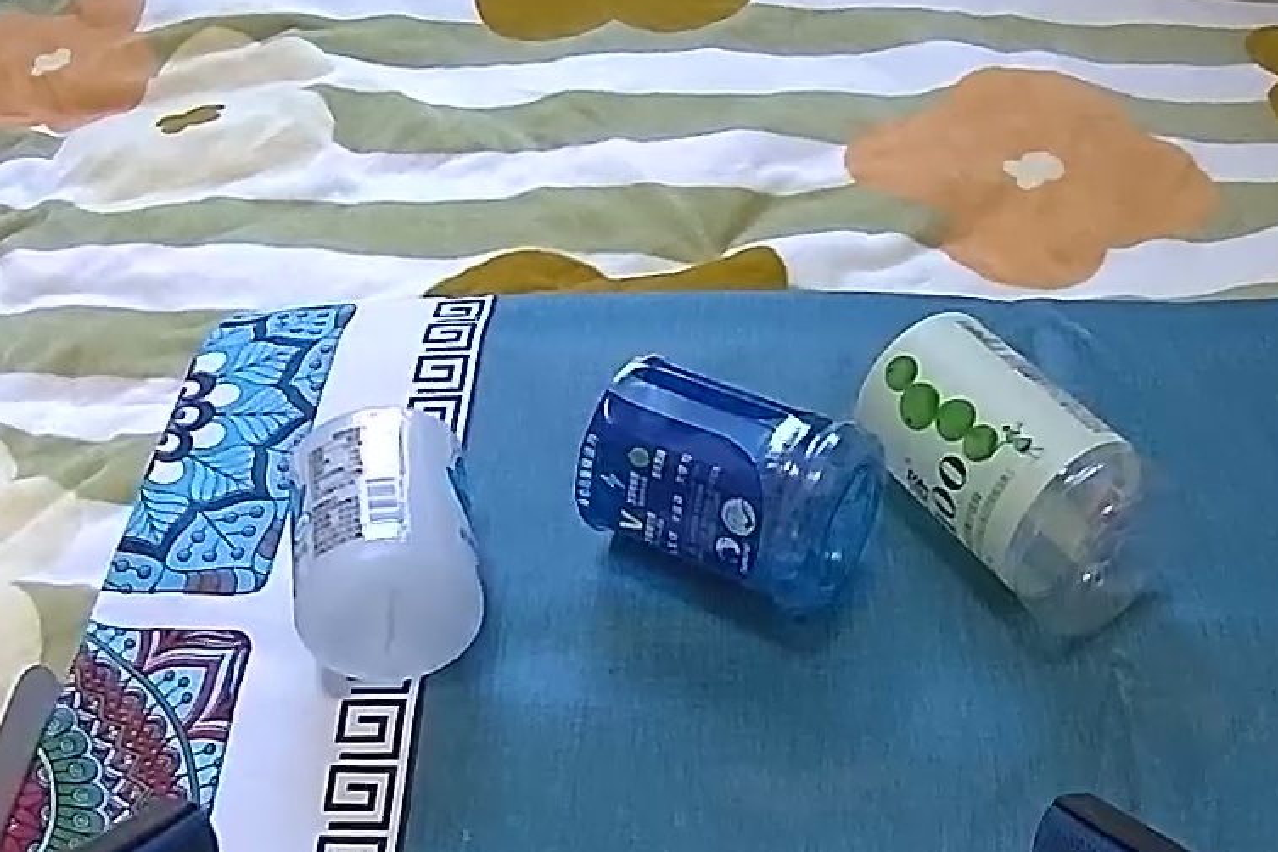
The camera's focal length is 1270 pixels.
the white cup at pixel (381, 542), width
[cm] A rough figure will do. A gripper closing on the white cup at pixel (381, 542) needs an opening of about 6 centimetres.
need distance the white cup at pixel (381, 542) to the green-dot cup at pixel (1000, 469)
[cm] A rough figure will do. Straight-line distance, the white cup at pixel (381, 542) to the green-dot cup at pixel (1000, 469): 20 centimetres.
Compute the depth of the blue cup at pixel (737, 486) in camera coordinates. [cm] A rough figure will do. Measured from the camera, the blue cup at pixel (737, 486) is 39 centimetres away.
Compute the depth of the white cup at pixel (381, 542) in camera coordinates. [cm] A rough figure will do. The white cup at pixel (381, 542) is at a depth of 38 centimetres.
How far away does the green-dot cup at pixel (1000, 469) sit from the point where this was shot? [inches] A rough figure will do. Relative to the camera, the green-dot cup at pixel (1000, 469) sits at a depth of 15 inches.
